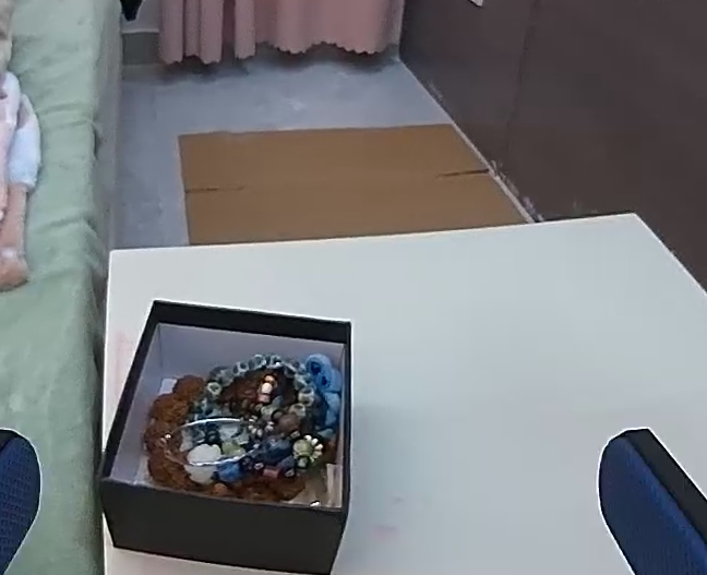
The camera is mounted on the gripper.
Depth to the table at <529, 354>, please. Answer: 0.426 meters from the camera.
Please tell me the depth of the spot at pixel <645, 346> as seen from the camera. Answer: Close to 0.438 meters.
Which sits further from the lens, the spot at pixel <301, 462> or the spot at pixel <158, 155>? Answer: The spot at pixel <158, 155>.
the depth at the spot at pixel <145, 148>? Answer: It's roughly 1.446 meters from the lens.
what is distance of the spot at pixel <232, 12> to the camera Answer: About 1.674 meters from the camera.
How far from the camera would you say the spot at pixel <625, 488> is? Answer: Roughly 0.100 meters from the viewpoint.
